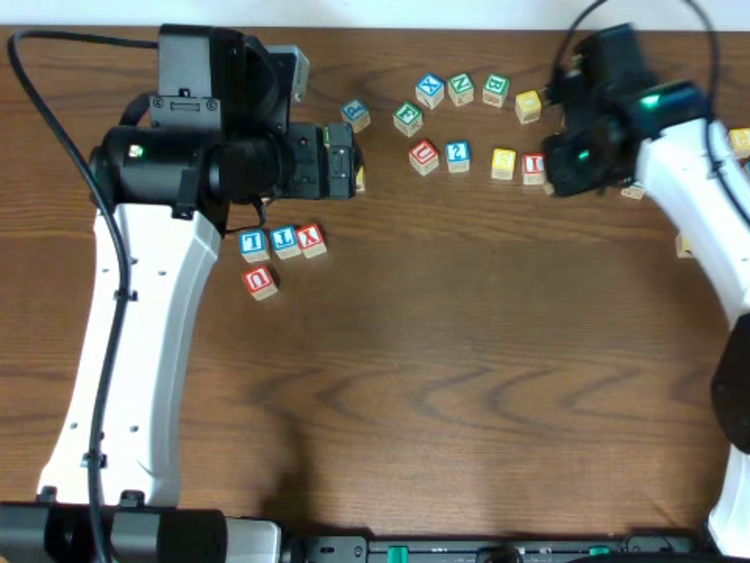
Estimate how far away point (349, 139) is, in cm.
63.2
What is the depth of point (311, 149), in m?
0.614
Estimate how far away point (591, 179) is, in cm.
76.0
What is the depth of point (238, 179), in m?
0.501
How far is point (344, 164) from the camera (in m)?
0.631
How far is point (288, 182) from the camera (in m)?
0.626
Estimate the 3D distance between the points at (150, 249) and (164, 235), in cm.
1.2
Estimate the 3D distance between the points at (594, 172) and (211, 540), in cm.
49.4
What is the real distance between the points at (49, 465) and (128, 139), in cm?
20.2
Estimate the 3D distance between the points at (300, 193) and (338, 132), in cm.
6.4
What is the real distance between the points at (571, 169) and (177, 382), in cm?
47.3
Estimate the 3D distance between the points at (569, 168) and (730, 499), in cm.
36.4
